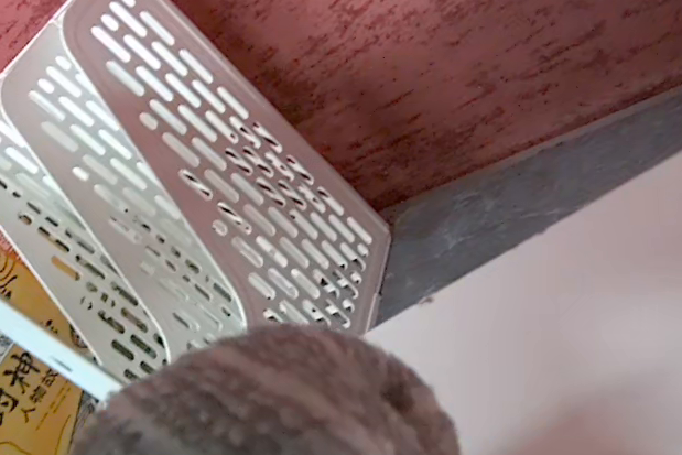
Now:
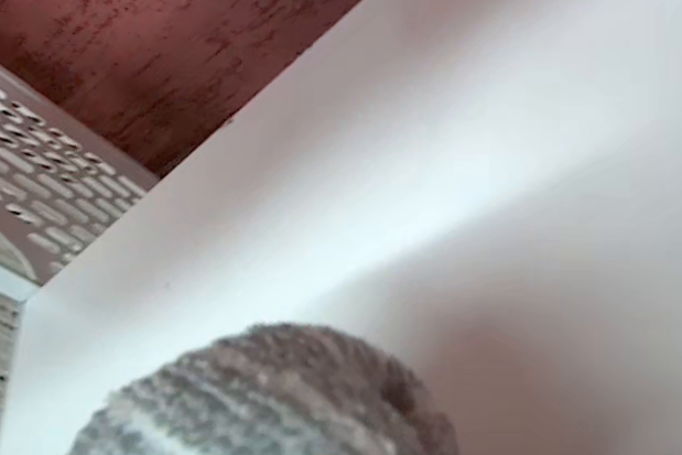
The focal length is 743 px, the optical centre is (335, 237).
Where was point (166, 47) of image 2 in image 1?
[423, 84]
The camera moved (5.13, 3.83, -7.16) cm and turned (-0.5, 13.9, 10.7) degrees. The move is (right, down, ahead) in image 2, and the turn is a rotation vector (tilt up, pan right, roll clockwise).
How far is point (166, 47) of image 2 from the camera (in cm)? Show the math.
In image 1: (423, 84)
Lens distortion: small, but non-square pixels can throw off triangulation
Depth: about 61.3 cm
